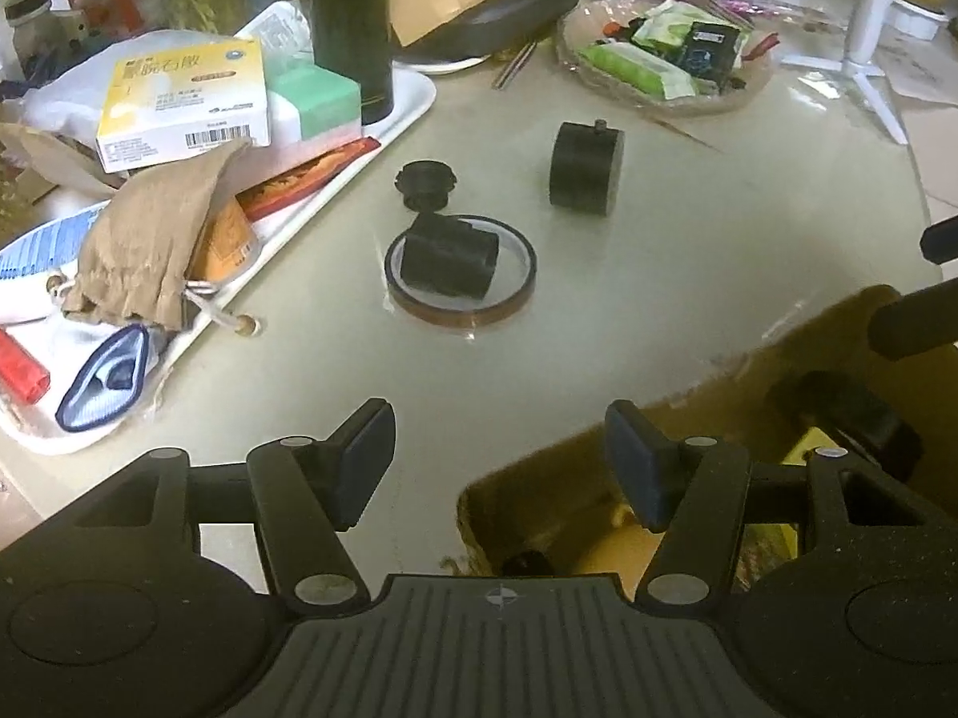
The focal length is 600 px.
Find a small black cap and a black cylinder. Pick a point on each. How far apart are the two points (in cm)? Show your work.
Small black cap: pixel (426, 184), depth ≈ 37.7 cm
Black cylinder: pixel (586, 168), depth ≈ 36.1 cm
Gap across the image ≈ 10.1 cm
Depth gap = 37.7 - 36.1 = 1.6 cm
Distance = sqrt(gap across the image^2 + depth gap^2) = sqrt(10.1^2 + 1.6^2) = 10.2 cm
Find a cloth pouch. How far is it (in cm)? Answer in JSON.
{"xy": [162, 232], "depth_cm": 27.0}
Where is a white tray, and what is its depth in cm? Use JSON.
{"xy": [418, 96], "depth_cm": 48.6}
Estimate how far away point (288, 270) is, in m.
0.356
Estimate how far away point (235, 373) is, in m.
0.300
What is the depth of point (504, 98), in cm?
51.6
